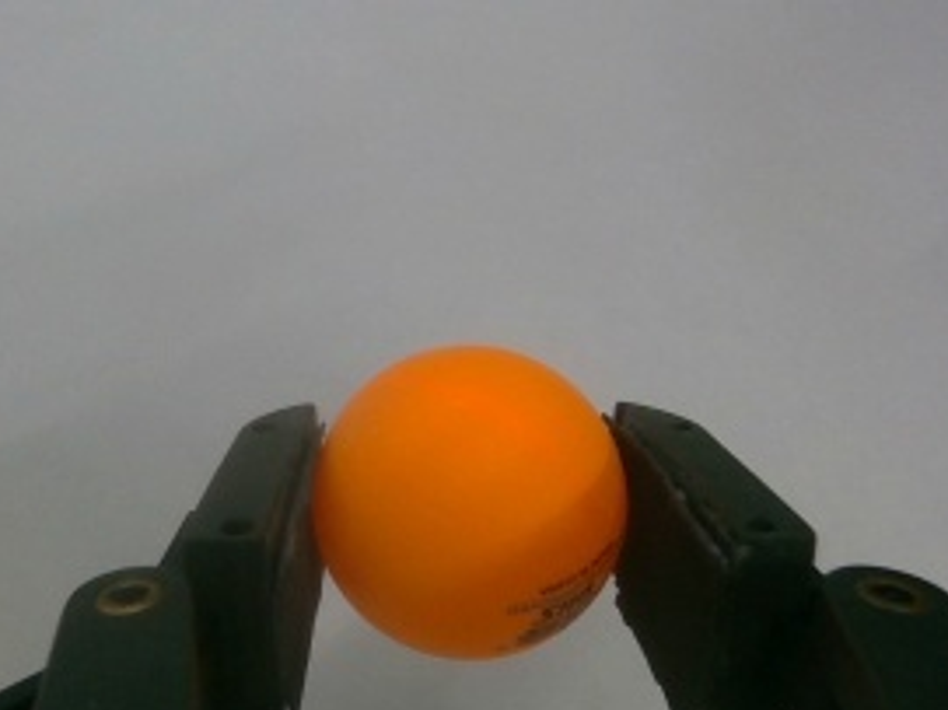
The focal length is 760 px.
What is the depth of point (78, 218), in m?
0.201
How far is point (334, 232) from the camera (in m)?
0.220
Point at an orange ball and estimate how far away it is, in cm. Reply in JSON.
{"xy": [470, 498], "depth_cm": 7.5}
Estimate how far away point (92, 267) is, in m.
0.195
